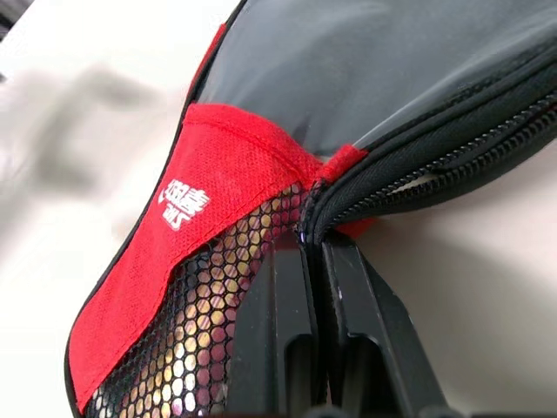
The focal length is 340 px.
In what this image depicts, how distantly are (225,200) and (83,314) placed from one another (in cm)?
8.6

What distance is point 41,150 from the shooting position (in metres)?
0.279

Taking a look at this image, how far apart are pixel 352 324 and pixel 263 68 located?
0.105m

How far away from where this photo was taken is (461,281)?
0.091 m

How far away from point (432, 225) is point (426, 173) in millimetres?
26

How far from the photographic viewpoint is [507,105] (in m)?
0.072

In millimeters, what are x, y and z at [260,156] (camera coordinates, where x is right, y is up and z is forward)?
(-4, 17, 108)

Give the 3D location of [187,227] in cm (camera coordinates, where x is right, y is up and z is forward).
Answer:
(-2.8, -0.6, 11.0)

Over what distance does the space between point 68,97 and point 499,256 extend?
0.337m

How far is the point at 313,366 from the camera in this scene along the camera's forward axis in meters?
0.061

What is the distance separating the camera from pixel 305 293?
66 millimetres

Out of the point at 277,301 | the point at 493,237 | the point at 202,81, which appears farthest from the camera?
the point at 202,81

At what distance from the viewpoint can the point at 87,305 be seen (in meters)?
0.142

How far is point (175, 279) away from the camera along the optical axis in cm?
10.8

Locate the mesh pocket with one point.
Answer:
[209,331]

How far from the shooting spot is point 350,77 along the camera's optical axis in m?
0.113

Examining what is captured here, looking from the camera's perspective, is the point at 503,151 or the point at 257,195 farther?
the point at 257,195

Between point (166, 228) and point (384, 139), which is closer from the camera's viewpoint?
point (384, 139)
